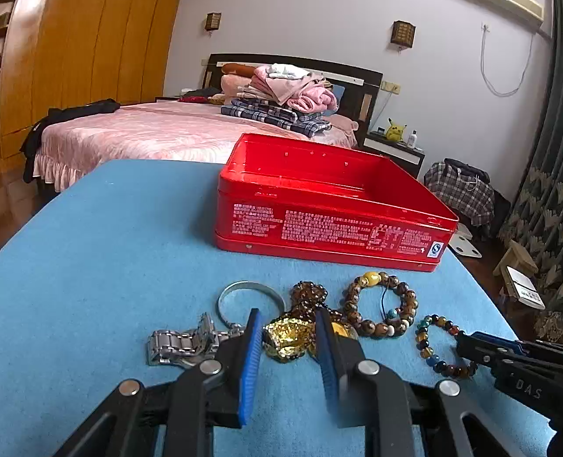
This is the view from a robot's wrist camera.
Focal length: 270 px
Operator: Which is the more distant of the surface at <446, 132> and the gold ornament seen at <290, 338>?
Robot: The surface at <446, 132>
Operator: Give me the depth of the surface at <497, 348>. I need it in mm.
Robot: 129 mm
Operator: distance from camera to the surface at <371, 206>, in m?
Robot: 0.227 m
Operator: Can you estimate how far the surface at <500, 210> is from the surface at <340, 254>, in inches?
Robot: 91.0 in
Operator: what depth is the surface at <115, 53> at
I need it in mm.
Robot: 2262 mm
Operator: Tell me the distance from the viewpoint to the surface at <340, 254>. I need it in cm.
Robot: 25.0 cm
